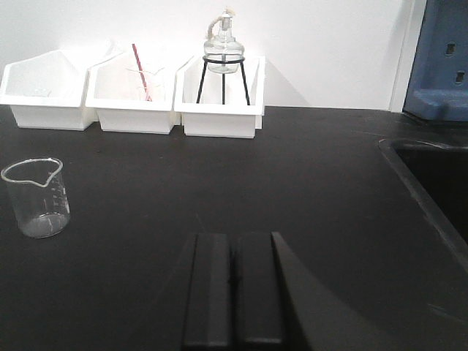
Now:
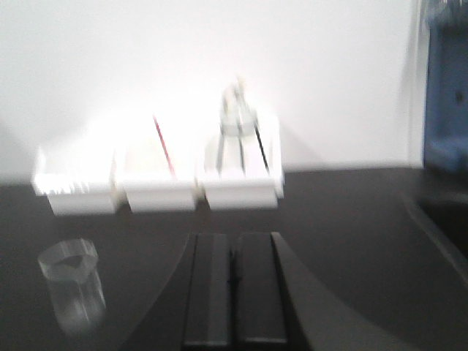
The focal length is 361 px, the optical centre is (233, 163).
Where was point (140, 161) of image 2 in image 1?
[114, 80]
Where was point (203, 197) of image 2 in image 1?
[179, 122]
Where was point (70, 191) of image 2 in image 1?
[36, 104]
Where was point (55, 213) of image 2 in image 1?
[18, 123]
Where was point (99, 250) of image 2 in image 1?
[66, 165]
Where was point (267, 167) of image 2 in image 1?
[248, 99]
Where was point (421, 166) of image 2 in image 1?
[400, 114]
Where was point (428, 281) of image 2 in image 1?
[393, 218]
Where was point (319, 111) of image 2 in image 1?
[307, 47]
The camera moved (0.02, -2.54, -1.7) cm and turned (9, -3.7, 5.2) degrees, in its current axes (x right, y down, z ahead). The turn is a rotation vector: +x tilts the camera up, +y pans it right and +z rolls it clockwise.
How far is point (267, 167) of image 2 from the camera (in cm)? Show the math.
In image 1: (248, 99)
Lens distortion: small
Without the rotation = (248, 99) rotated by (-9, 3.7, -5.2) degrees = (268, 154)
Disparity in y = 154 − 167 = -13 px
Pixels from centre = 154 − 163 = -9 px
Depth = (focal length × move down − pixels from centre × move ahead) ÷ disparity = (361 × (-2.54) − (-9) × (-1.7)) ÷ (-13) = (-916.94 − 15.3) ÷ (-13) = -932.24 ÷ (-13) = 71.7 cm
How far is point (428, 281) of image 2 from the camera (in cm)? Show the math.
In image 1: (393, 218)
Lens distortion: small
Without the rotation = (393, 218) rotated by (-9, 3.7, -5.2) degrees = (435, 264)
Disparity in y = 264 − 281 = -17 px
Pixels from centre = 264 − 163 = 101 px
Depth = (focal length × move down − pixels from centre × move ahead) ÷ disparity = (361 × (-2.54) − 101 × (-1.7)) ÷ (-17) = (-916.94 − (-171.7)) ÷ (-17) = -745.24 ÷ (-17) = 43.8 cm
